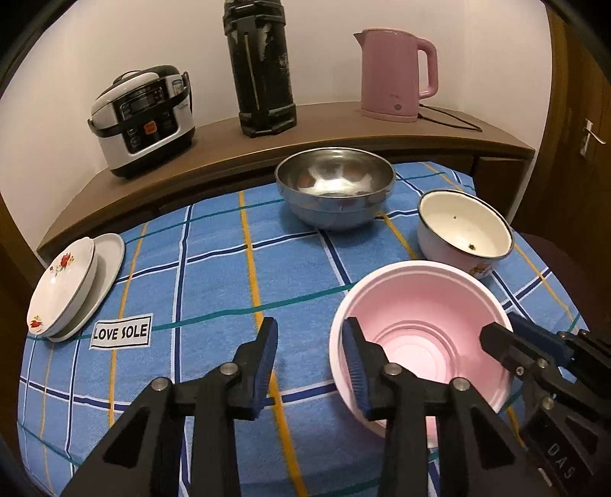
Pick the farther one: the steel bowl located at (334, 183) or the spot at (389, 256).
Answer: the steel bowl located at (334, 183)
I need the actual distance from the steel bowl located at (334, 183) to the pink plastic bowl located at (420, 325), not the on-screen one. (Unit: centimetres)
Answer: 19.1 centimetres
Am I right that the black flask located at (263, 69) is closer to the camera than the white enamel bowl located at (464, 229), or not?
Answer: no
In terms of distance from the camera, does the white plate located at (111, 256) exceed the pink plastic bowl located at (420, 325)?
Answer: yes
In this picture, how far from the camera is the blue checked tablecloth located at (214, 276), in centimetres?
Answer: 22.0 centimetres
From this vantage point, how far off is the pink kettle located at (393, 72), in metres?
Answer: 0.354 metres
